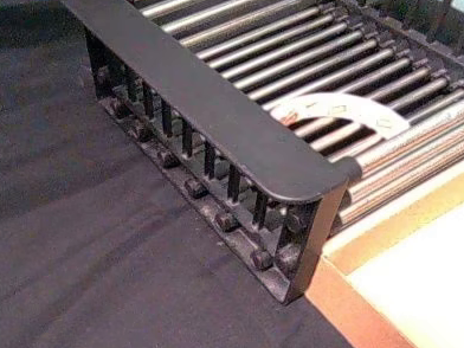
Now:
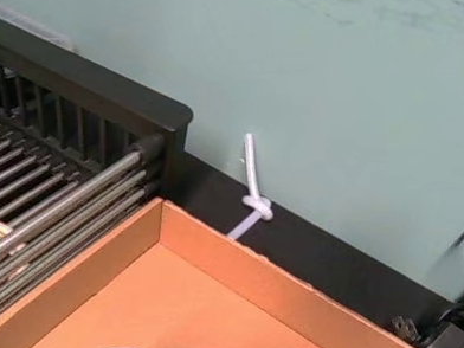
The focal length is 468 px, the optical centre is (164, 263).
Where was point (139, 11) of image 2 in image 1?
out of view
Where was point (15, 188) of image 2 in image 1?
[377, 78]
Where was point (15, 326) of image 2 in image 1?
[426, 202]
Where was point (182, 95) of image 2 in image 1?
out of view
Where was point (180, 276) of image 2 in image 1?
out of view
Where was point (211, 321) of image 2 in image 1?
out of view
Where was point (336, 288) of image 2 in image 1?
out of view
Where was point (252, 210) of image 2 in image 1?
out of view
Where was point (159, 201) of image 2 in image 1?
out of view
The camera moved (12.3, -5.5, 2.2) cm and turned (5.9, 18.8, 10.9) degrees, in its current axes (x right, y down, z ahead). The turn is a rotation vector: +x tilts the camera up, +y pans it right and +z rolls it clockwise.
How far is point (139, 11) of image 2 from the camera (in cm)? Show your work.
Match in image 1: out of view, so can't triangulate
Depth by eye ≈ 37.3 cm
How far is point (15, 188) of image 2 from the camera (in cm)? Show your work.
Match in image 1: (377, 78)
Lens distortion: small
Corrected for the turn = (377, 78) rotated by (-5.9, -18.8, -10.9) degrees = (178, 124)
Parallax in x = 178 - 15 = 163 px
Pixels from centre = 178 - 164 = 14 px
Depth = (focal length * move right - pixels from centre * move ahead) / parallax = (468 * 12.3 - 14 * 2.2) / 163 = (5756.4 - 30.8) / 163 = 5725.6 / 163 = 35.1 cm
